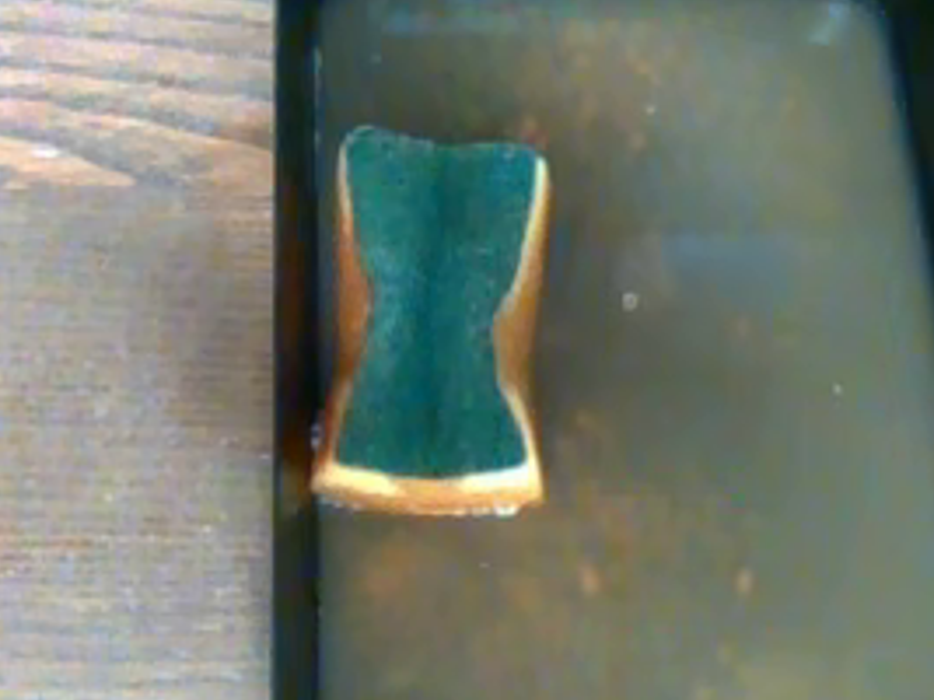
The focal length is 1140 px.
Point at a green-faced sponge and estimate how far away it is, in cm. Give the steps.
Pixel: (428, 453)
Edges: (426, 514), (453, 144)
Apparent span = √((453 - 426)² + (514 - 144)²) = 371 px
Real span ≈ 9.2 cm
Depth = focal length · real span / apparent span = 1140 · 9.2 / 371 = 28.3 cm
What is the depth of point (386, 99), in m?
0.316
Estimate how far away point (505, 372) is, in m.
0.270
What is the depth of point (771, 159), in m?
0.327
